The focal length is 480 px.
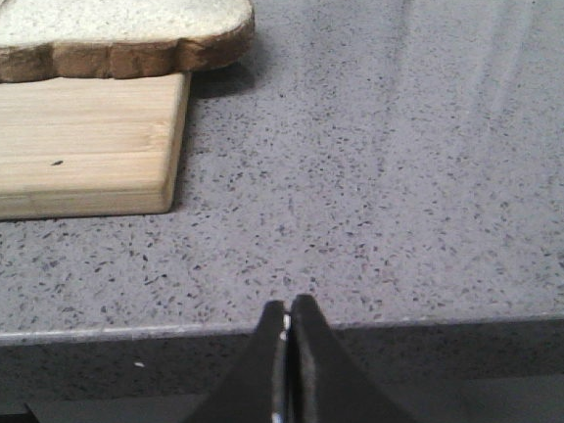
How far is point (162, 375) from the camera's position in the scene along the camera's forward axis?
0.157m

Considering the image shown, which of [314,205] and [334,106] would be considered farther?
[334,106]

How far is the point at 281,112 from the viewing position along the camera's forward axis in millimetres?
248

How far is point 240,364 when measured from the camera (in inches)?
3.32

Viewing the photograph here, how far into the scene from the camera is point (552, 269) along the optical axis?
0.553 ft

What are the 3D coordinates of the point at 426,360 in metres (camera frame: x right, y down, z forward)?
(0.047, 0.049, 0.159)

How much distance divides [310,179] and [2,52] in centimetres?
15.4

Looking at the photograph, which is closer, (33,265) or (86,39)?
(33,265)

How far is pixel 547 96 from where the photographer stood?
26.2 centimetres

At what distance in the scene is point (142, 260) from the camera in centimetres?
17.1

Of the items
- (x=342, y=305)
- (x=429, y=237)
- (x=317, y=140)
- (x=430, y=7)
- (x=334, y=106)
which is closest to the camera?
(x=342, y=305)

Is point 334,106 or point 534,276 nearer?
point 534,276

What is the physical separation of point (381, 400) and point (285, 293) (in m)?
0.089

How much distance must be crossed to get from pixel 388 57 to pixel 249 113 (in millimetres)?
108

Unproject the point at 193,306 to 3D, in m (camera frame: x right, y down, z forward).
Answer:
(-0.028, 0.031, 0.156)

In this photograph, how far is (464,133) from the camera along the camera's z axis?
0.233 metres

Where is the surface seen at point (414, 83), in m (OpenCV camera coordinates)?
(0.075, -0.072, 0.273)

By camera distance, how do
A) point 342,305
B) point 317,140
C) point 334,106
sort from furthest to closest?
point 334,106 → point 317,140 → point 342,305

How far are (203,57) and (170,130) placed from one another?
55 millimetres

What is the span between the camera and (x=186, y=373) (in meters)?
0.157

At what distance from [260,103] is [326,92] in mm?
38

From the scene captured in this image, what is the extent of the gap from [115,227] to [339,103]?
13.4 cm

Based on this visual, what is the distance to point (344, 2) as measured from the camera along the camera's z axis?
0.376 metres
